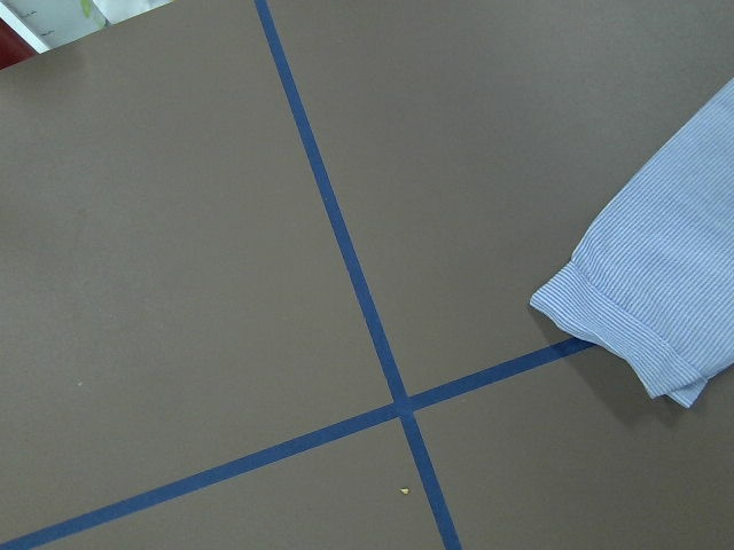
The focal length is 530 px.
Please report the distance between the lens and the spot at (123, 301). 40.8 centimetres
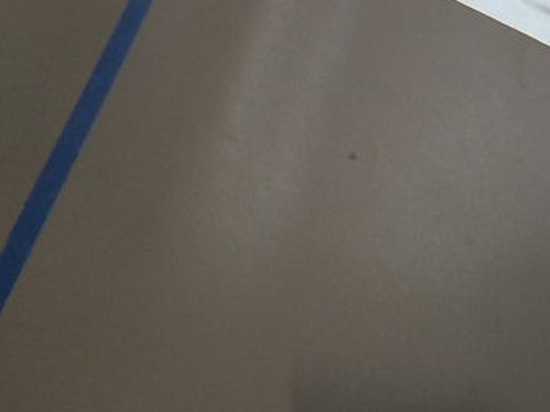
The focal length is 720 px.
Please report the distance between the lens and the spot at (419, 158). 35.5 centimetres
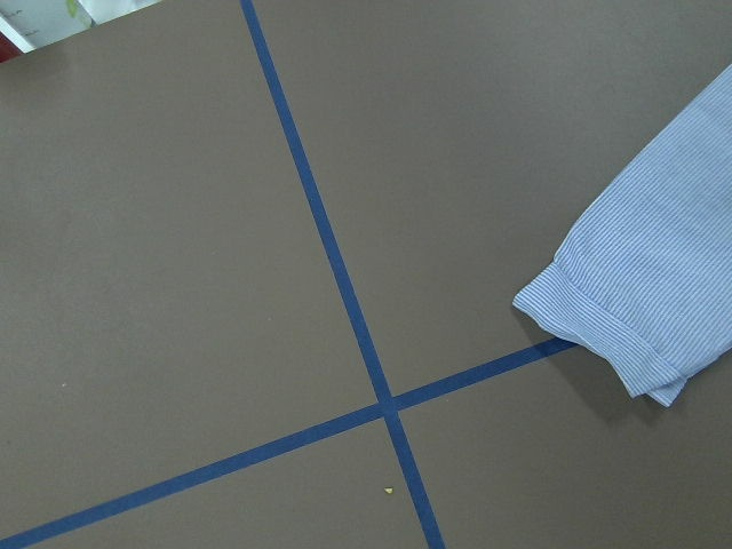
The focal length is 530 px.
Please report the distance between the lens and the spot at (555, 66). 42.0 centimetres
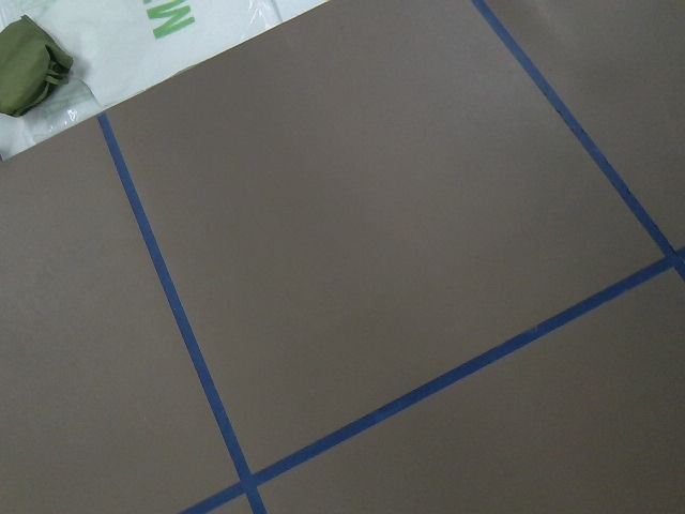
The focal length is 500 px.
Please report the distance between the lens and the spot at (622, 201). 43.7 centimetres
